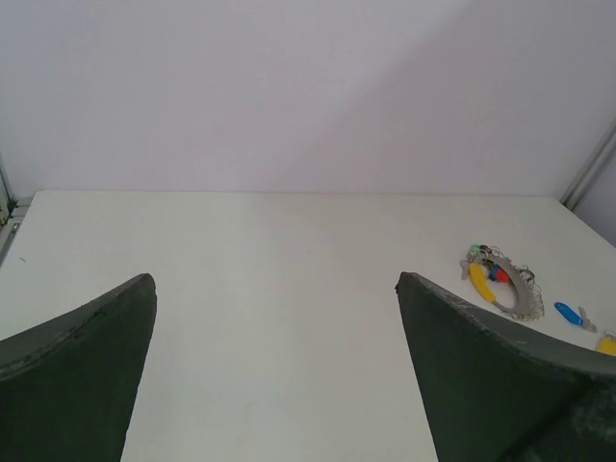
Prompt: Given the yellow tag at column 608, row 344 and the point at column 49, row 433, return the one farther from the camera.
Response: The yellow tag at column 608, row 344.

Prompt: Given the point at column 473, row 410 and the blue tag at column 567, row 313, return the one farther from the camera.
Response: The blue tag at column 567, row 313.

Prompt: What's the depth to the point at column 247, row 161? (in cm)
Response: 75.1 centimetres.

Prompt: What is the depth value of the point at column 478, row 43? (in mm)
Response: 719 millimetres.

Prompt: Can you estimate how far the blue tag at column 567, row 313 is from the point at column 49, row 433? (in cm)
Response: 76.1 centimetres.

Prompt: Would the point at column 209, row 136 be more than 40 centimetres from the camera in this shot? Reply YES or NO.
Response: YES.

